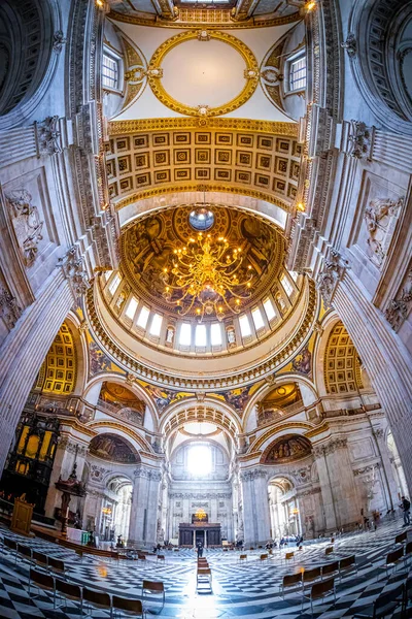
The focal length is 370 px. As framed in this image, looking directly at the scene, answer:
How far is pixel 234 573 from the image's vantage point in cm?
1094

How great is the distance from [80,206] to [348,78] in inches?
382

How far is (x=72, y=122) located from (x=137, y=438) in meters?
19.6

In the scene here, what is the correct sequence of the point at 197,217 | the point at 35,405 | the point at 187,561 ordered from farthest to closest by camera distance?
the point at 197,217
the point at 35,405
the point at 187,561

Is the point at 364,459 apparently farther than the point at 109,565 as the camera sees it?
Yes

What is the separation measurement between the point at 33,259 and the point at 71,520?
582 inches

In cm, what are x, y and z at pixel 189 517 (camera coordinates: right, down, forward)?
(-161, 1961, 3459)

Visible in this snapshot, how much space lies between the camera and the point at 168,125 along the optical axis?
50.6ft

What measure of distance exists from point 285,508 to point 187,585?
2521cm

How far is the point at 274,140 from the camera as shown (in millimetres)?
15648

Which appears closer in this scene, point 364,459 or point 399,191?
point 399,191

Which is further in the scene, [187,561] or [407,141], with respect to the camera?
[187,561]

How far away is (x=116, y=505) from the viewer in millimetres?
28812

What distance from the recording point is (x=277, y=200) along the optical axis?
1712cm

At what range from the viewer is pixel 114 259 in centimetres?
1536

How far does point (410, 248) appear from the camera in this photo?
9.38 metres

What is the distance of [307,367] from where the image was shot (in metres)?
23.6

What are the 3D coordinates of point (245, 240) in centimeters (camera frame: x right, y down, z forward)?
(329, -569, 3039)

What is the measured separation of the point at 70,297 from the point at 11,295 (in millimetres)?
3345

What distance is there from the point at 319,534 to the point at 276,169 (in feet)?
63.6

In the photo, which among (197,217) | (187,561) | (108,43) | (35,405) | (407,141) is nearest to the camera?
(407,141)

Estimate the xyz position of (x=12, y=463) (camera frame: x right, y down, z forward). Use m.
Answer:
(-9.27, 7.39, 17.56)

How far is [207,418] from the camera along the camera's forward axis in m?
29.1
